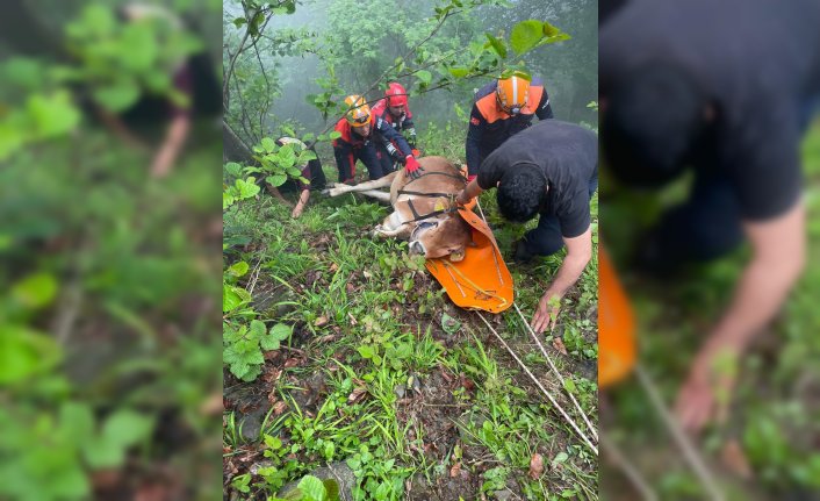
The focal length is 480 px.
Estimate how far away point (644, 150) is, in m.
0.652
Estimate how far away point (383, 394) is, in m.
2.187
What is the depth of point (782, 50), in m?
0.617
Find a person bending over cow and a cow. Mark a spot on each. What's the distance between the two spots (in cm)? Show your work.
Person bending over cow: pixel (545, 192), depth ~ 251.9 cm
Cow: pixel (421, 208), depth ~ 310.5 cm
Difference in the image plane ~ 63.7 cm
Depth difference = 310.5 - 251.9 = 58.6 cm
Distance = sqrt(difference in the image plane**2 + depth difference**2) = sqrt(63.7**2 + 58.6**2) = 86.6 cm
